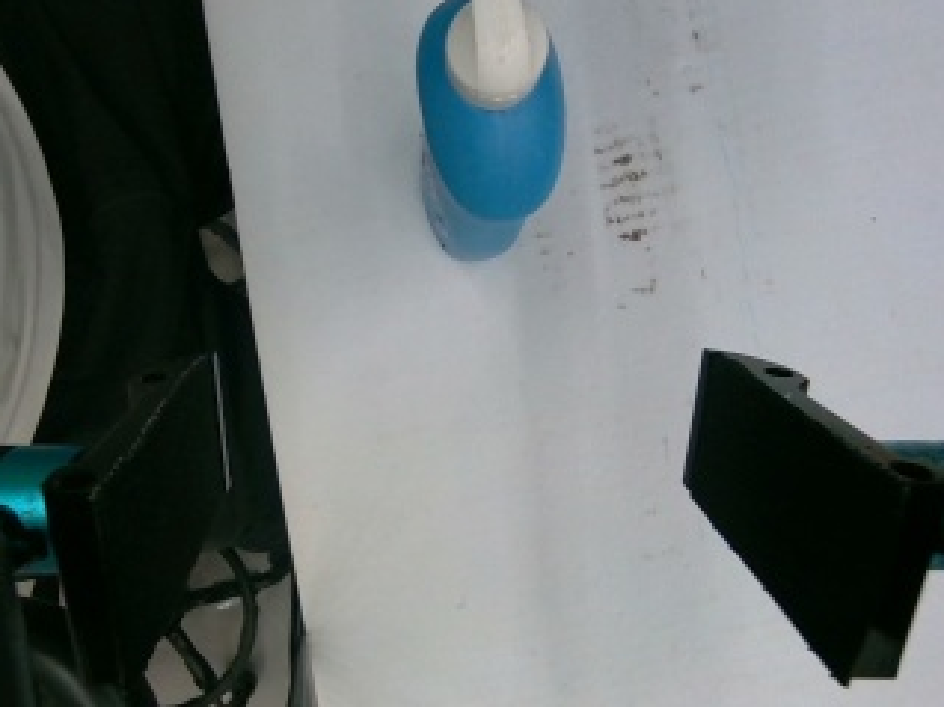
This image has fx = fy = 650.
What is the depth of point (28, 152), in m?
0.40
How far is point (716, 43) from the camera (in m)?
0.38
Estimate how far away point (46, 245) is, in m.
0.40
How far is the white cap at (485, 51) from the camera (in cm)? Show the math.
Real size ≈ 3.2 cm
Opposite edges: (446, 51), (547, 51)
Size in the image = 547 - 446 = 101 px
Depth = focal length * real size / size in the image = 650 * 3.2 / 101 = 20.6 cm
